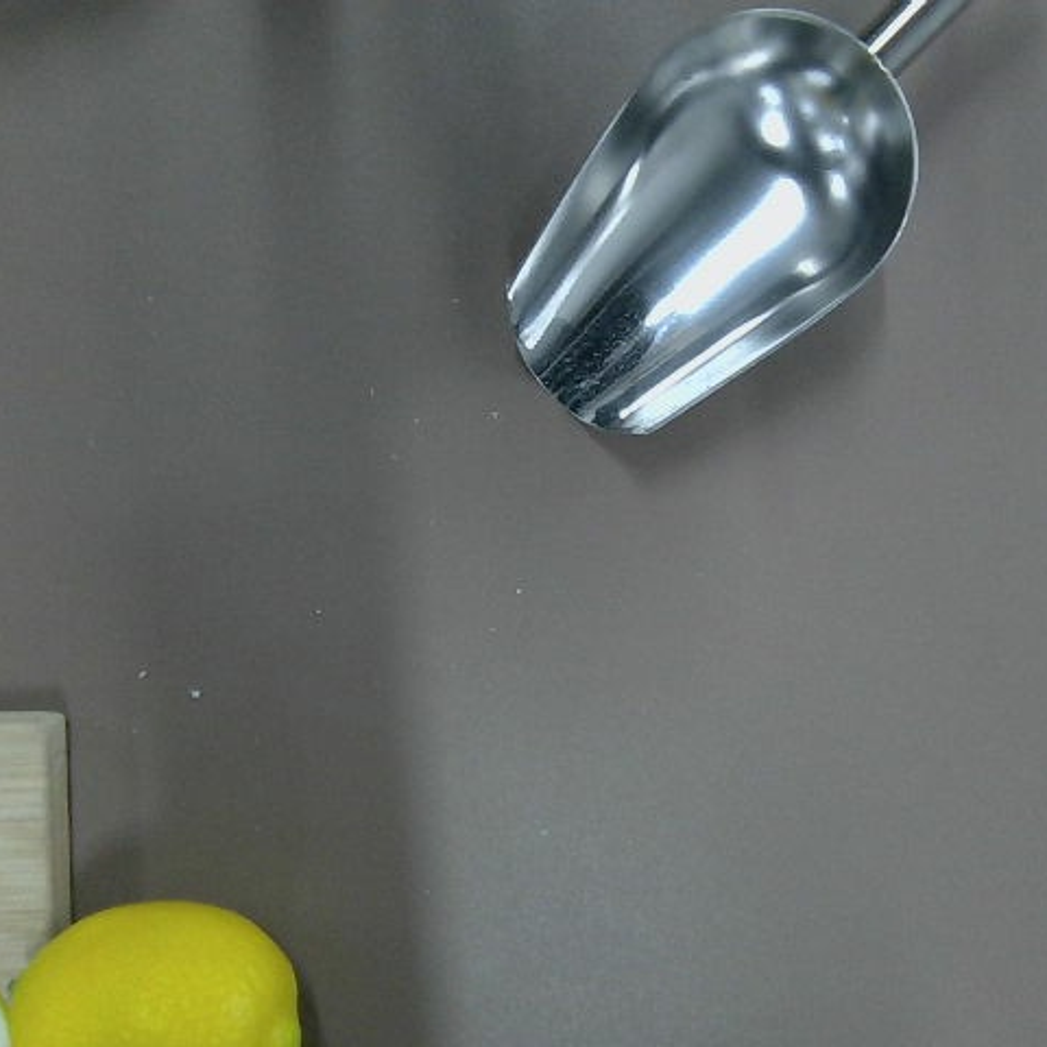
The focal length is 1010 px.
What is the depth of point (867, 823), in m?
0.369
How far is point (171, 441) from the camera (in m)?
0.354
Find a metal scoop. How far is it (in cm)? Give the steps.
Pixel: (723, 208)
Opposite edges: (635, 95), (863, 285)
Size in pixels = √((863 − 635)² + (285 − 95)²) = 297 px
Actual size ≈ 9.7 cm
Depth = focal length × actual size / size in pixels = 1010 × 9.7 / 297 = 33.0 cm
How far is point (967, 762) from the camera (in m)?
0.370
